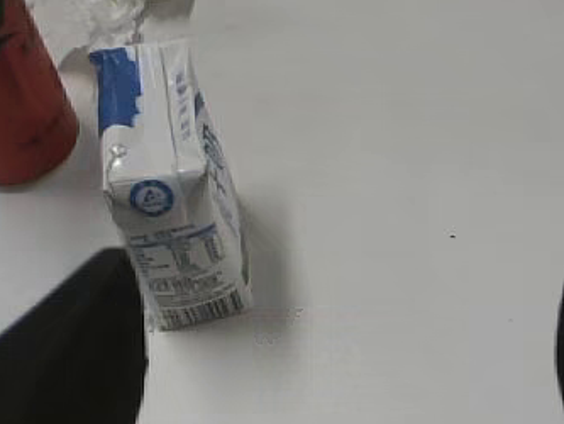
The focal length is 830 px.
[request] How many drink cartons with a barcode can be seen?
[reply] Just one.
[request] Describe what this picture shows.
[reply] A small white and blue drink carton sits on a pale surface, with part of a red cylindrical object and some clear crinkled plastic at the upper left and dark gripper parts at the edges.
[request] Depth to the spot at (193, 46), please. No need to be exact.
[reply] roughly 434 mm
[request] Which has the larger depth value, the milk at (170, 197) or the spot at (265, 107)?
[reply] the spot at (265, 107)
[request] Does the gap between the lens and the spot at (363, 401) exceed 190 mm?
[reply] yes
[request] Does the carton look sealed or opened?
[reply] The carton looks sealed.
